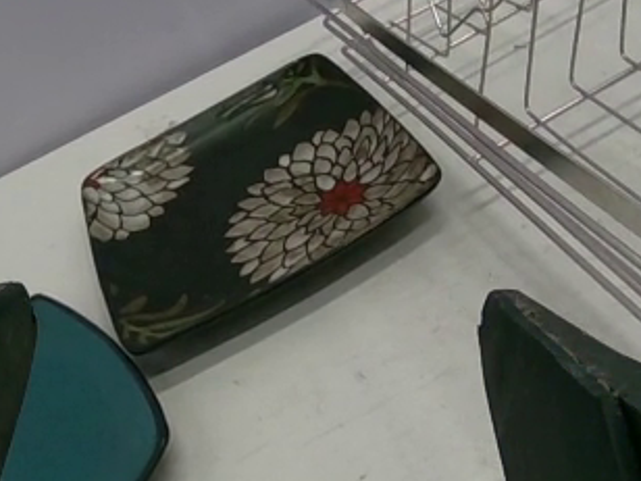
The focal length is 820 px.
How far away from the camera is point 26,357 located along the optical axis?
0.146 m

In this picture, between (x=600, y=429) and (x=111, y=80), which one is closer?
(x=600, y=429)

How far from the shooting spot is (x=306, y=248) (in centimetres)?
44.4

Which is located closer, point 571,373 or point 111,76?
point 571,373

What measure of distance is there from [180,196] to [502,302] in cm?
40.8

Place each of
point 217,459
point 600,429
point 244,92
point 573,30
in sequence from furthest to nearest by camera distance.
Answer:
point 244,92
point 573,30
point 217,459
point 600,429

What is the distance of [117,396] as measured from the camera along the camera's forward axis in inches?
15.83

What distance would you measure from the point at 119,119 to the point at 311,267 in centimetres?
30.1

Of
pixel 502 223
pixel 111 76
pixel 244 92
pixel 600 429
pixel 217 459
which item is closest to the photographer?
pixel 600 429

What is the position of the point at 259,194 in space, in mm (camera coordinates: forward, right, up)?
(499, -38, 28)

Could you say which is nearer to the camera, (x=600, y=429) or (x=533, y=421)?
(x=600, y=429)

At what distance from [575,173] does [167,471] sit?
22.7 cm

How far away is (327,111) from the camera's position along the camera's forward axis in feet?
1.733

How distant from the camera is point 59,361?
1.440 feet

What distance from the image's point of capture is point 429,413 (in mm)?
358

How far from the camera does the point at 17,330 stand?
14.1 centimetres

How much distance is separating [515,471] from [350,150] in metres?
0.376

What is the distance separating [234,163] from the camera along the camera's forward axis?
1.745ft

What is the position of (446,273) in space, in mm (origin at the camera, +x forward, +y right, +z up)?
(412, 62, -16)

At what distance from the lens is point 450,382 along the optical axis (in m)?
0.365

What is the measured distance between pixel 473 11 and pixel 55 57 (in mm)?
317

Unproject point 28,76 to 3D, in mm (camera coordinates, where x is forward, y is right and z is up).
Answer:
(621, -228, 128)

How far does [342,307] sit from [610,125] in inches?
6.95
